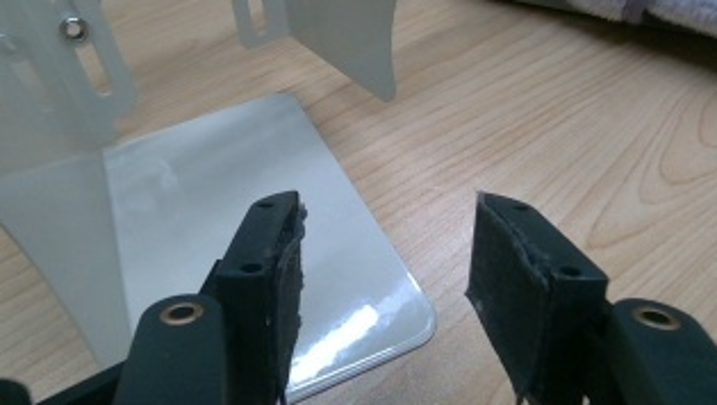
Q1. Tell me if point (272, 221) is nearer to the camera than 200 mm. (Y/N)
A1. Y.

Q2. Tell me if point (221, 196) is nearer to the camera than 100 mm. (Y/N)
A2. N.

Q3. Tell me if point (283, 303) is nearer to the camera than 30 mm. (Y/N)
A3. N.

Q4. Tell me if point (551, 349) is nearer to the camera than 50 mm. (Y/N)
A4. N.

Q5. Tell me if point (444, 360) is nearer to the camera than 300 mm. (Y/N)
A5. Y.

Q6. Tell me if point (513, 242) is nearer to the camera than 200 mm. (Y/N)
A6. Y.

